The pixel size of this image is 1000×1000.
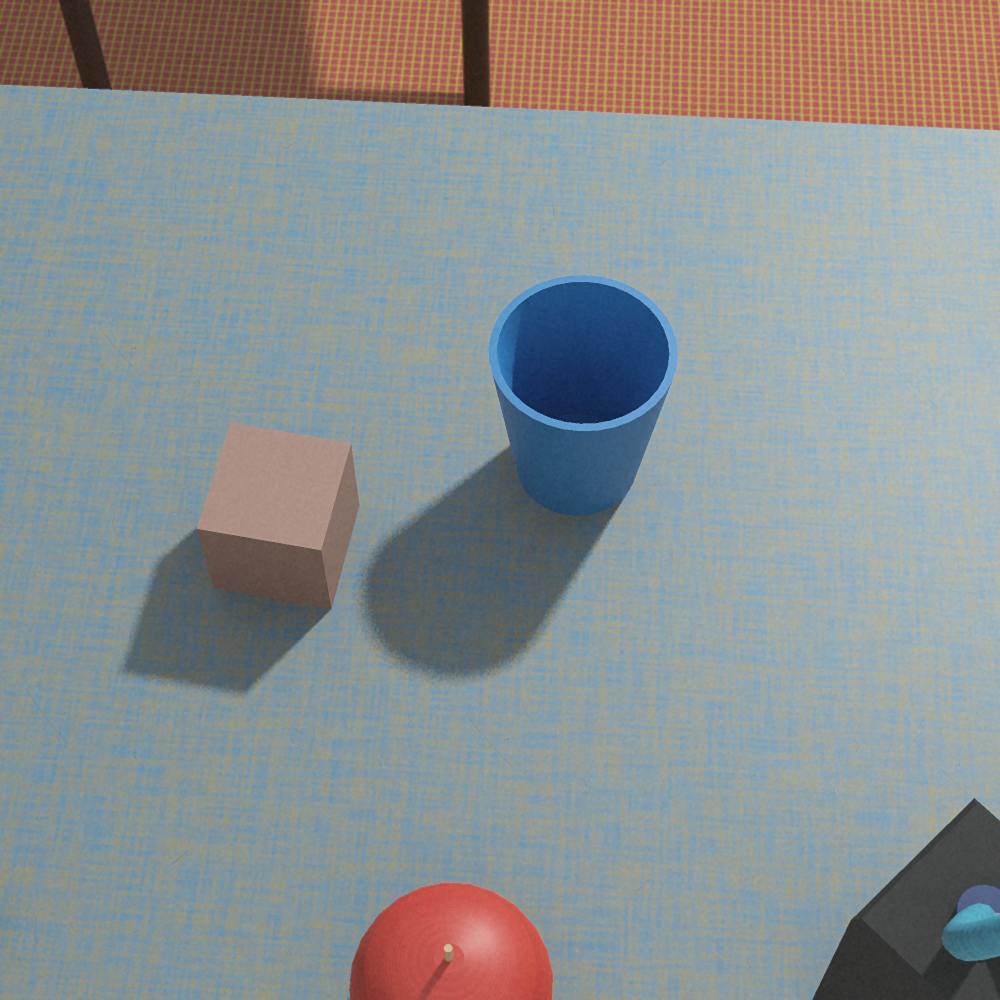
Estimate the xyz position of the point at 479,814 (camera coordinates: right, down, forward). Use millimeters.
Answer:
(-7, 111, 677)

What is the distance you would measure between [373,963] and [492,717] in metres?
0.12

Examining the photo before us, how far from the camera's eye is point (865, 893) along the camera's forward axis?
662 mm

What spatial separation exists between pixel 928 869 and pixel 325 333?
0.34 m

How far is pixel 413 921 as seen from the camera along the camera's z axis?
23.62 inches

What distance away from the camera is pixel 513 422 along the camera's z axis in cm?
68.9

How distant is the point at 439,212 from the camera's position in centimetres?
81.3

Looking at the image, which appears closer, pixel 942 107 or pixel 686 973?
pixel 686 973

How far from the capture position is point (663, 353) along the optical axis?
693 mm

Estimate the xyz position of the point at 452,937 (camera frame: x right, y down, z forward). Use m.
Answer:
(-0.015, 0.135, 0.594)

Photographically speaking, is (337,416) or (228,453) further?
(337,416)

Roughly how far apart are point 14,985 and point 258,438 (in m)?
0.21

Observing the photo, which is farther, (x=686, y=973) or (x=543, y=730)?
(x=543, y=730)

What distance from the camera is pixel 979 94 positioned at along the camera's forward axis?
6.618ft

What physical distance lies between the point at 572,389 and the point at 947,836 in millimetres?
251

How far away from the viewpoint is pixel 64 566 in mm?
728

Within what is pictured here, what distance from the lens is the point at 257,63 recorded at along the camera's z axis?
80.43 inches
